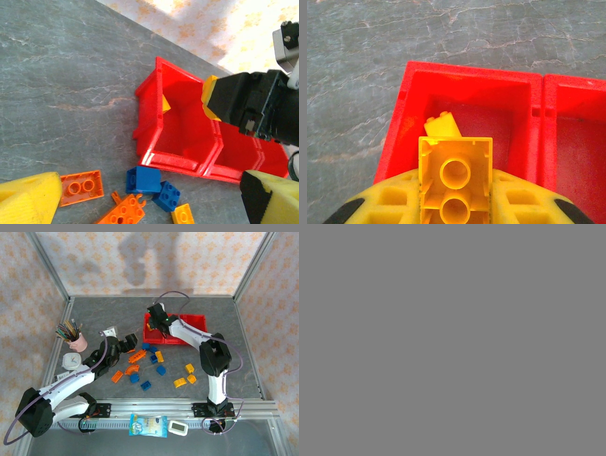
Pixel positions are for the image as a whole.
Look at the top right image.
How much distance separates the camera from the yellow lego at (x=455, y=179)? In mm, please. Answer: 83 millimetres
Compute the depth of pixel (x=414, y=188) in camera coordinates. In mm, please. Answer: 71 millimetres
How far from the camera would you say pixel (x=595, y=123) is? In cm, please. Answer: 20.8 centimetres
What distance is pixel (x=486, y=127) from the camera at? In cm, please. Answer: 21.9 centimetres
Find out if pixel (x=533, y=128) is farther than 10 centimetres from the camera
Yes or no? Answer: yes
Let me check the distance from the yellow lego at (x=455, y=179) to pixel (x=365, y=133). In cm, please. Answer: 19.4 centimetres
